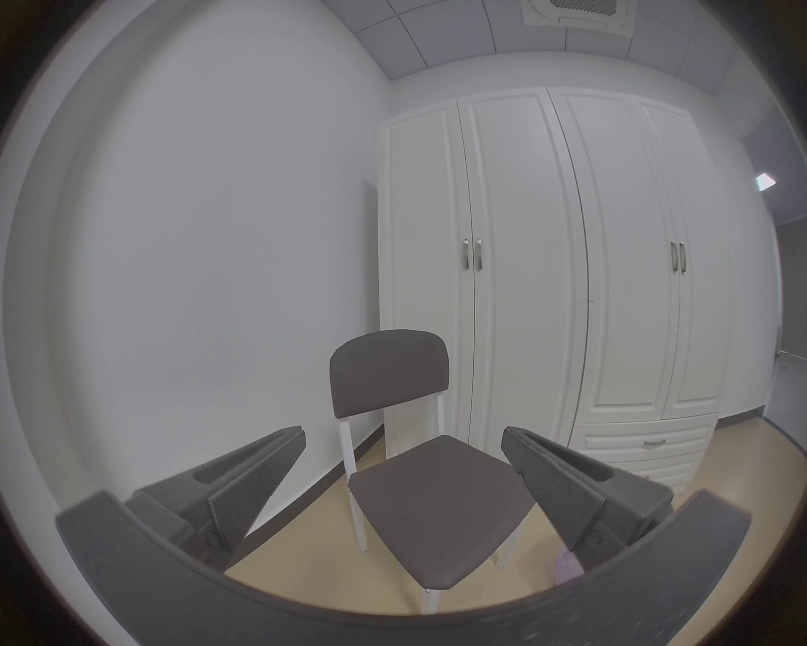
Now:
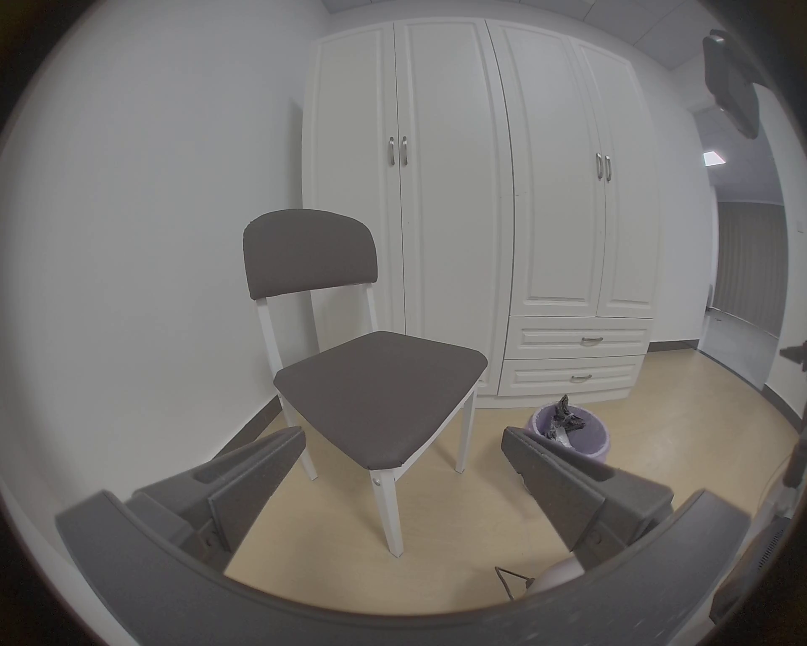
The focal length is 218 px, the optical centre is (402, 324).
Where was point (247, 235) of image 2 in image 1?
[334, 362]
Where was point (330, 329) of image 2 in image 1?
[398, 416]
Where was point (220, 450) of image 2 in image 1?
[281, 509]
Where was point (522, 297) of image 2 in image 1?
[589, 405]
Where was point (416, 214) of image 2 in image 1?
[489, 321]
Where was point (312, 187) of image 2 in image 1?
[389, 284]
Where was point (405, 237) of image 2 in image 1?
[477, 343]
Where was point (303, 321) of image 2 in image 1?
hidden
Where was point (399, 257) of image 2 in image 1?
[470, 361]
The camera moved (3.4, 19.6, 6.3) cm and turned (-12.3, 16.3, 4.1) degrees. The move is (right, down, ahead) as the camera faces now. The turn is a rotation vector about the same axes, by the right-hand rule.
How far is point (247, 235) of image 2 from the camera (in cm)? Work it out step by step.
Same point in image 1: (334, 362)
Lens distortion: too large to triangulate
Depth: about 38.3 cm
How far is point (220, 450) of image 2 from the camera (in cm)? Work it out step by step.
Same point in image 1: (281, 509)
Lens distortion: too large to triangulate
Depth: about 56.3 cm
